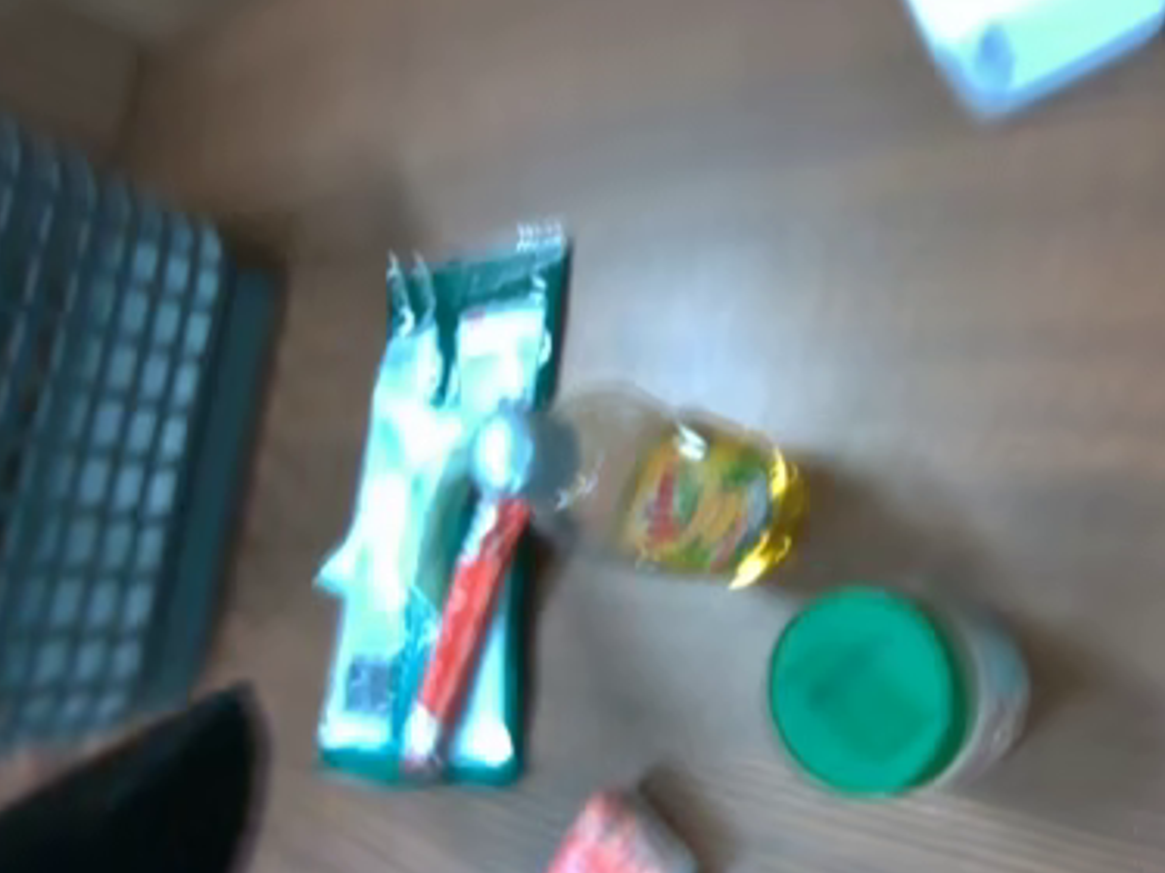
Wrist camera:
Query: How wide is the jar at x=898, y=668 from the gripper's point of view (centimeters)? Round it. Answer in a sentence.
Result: In reality, the jar at x=898, y=668 is 6 cm wide.
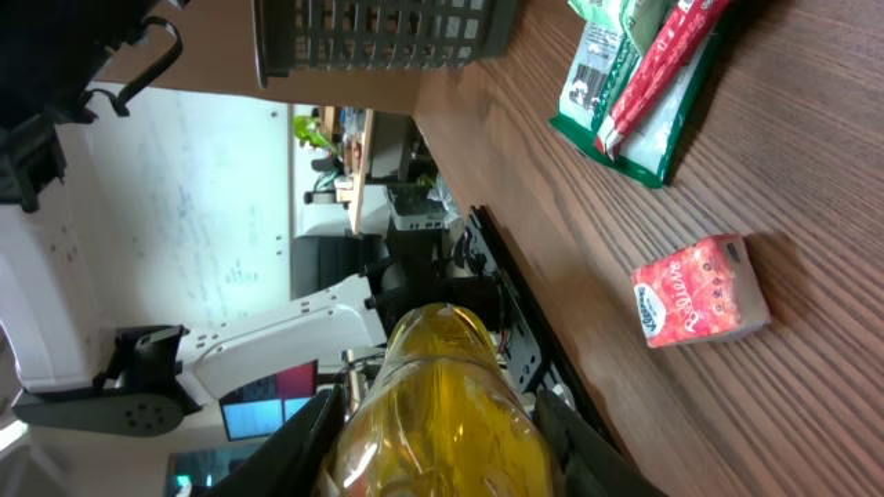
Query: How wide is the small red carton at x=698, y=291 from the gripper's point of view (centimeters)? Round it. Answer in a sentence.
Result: In reality, the small red carton at x=698, y=291 is 7 cm wide.
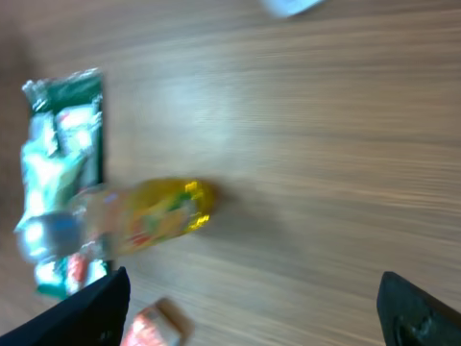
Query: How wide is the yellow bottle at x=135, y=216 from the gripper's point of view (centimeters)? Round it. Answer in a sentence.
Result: In reality, the yellow bottle at x=135, y=216 is 5 cm wide.
